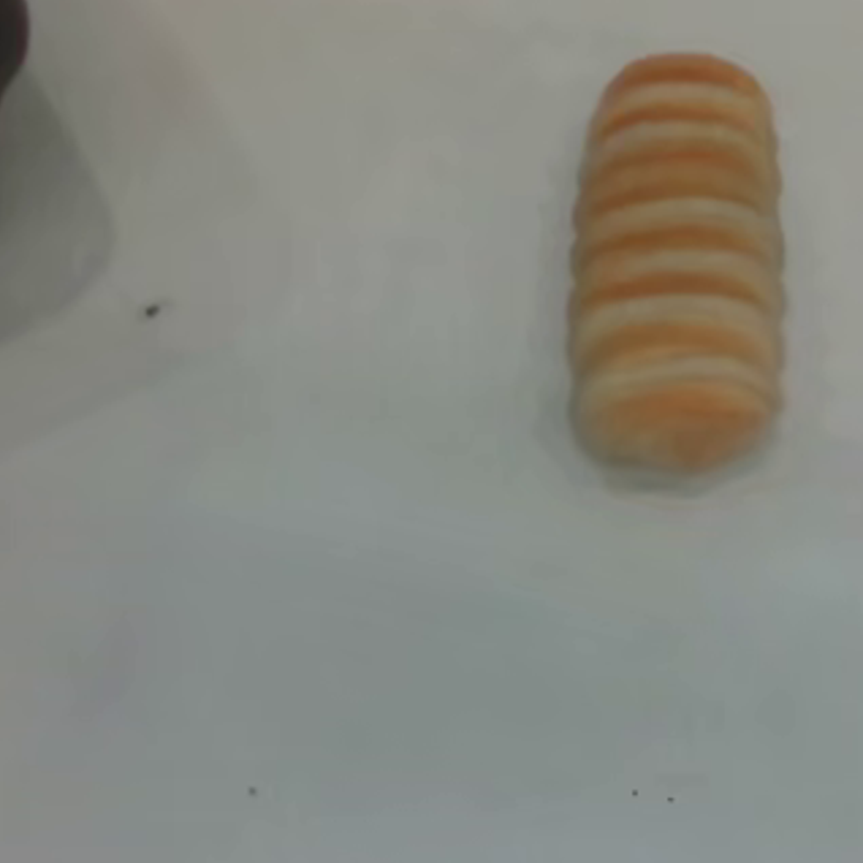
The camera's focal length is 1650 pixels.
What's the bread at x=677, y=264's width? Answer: 6.3 centimetres.
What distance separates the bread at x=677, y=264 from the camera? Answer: 47.8 centimetres.
